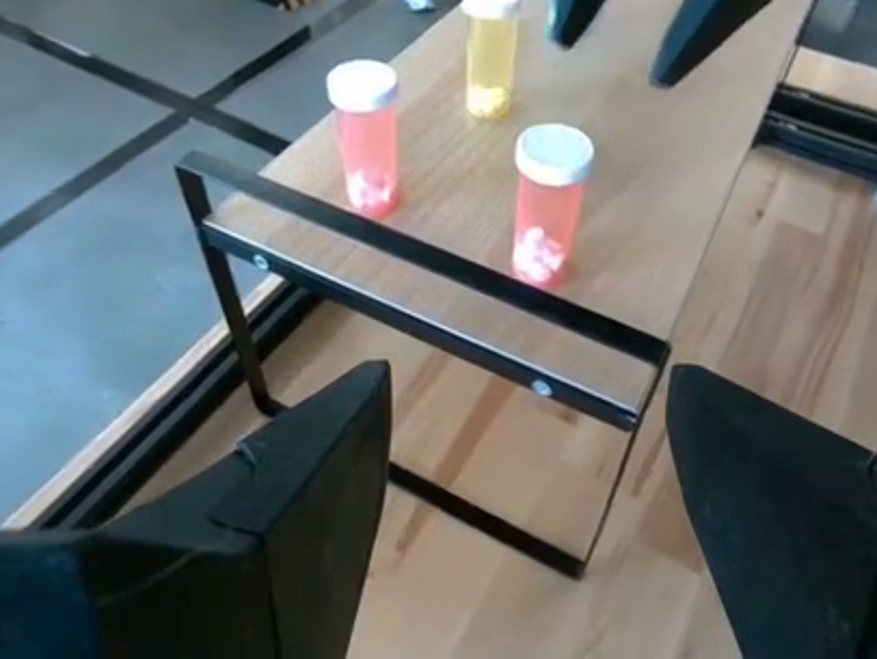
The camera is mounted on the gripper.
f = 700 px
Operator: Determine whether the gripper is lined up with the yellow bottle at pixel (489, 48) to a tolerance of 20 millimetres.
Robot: No.
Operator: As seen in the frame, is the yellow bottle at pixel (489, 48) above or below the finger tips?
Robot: Above.
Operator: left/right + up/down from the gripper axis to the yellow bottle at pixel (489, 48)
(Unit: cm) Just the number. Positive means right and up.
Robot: -0.6, 4.3
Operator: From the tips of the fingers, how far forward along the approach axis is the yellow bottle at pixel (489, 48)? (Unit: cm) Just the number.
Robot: 25.4
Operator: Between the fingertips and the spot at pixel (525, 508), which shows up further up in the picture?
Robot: The fingertips.
